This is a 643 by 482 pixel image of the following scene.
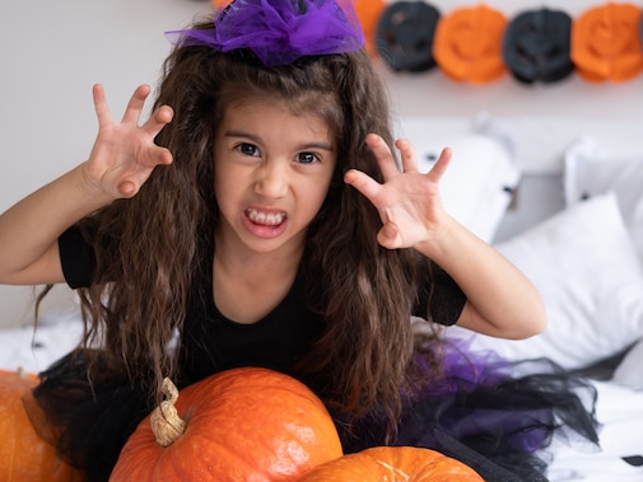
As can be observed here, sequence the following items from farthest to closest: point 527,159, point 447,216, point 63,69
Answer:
point 63,69
point 527,159
point 447,216

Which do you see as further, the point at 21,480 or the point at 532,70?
the point at 532,70

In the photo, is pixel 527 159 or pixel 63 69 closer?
pixel 527 159

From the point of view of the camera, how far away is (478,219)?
190 cm

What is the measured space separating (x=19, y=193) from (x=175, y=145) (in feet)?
5.46

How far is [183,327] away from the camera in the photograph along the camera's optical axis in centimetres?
123

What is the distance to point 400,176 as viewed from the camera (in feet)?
3.35

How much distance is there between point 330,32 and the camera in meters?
1.03

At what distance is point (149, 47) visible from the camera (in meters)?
2.47

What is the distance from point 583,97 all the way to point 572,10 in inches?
8.2

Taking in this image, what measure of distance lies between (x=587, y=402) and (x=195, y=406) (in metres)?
0.66

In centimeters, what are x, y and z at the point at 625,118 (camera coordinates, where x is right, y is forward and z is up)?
(73, 209, 30)

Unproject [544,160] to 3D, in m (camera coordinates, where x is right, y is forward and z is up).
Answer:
(0.52, 2.03, 0.19)

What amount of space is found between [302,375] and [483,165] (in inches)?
36.1

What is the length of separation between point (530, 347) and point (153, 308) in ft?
2.69

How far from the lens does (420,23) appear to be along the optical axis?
2142 mm

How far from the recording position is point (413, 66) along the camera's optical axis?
84.9 inches

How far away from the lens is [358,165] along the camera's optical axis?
1.12 meters

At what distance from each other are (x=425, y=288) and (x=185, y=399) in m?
0.37

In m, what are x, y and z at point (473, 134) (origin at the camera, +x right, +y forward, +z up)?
(0.36, 2.05, 0.26)

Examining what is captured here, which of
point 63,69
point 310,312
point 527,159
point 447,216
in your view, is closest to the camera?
point 447,216

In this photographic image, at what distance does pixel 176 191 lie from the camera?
1154 mm
